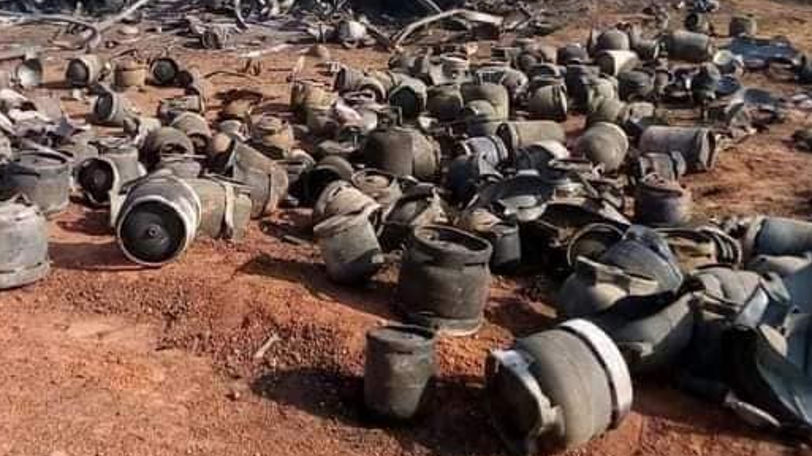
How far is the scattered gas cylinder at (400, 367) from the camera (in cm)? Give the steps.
Opposite edges: (400, 323), (400, 422)
Physical span ≈ 38.2 cm
Span in the image = 422 − 323 = 99 px
Focal length ≈ 910 px
Distance = focal length × physical span ÷ span in the image = 910 × 38.2 ÷ 99 = 351.1 cm
